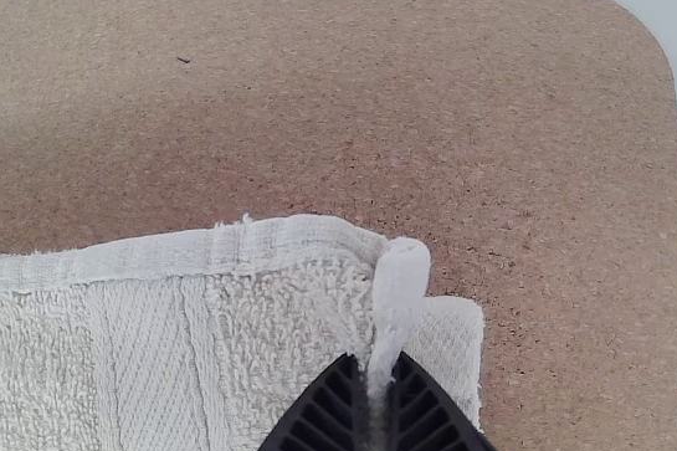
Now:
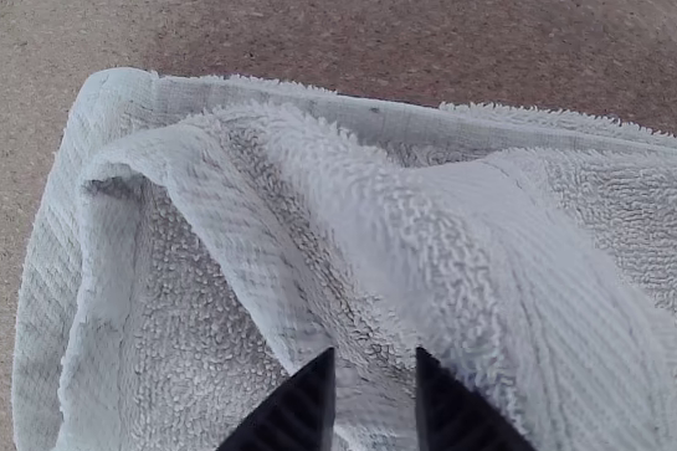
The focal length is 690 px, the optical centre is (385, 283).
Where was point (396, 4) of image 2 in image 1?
[8, 126]
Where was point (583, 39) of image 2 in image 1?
[118, 121]
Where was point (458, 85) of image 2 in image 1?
[32, 175]
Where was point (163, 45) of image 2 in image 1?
out of view
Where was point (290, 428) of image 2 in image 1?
on the gripper
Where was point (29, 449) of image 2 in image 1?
out of view
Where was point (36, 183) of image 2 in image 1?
out of view
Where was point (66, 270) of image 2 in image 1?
out of view
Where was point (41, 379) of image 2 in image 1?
out of view
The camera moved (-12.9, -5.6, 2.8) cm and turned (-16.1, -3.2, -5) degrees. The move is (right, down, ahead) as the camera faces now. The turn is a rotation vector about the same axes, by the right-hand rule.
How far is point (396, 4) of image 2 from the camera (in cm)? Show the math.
In image 1: (8, 126)
Lens distortion: too large to triangulate
Depth ≈ 17.3 cm
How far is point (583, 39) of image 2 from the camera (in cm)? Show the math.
In image 1: (118, 121)
Lens distortion: too large to triangulate
Depth ≈ 17.1 cm
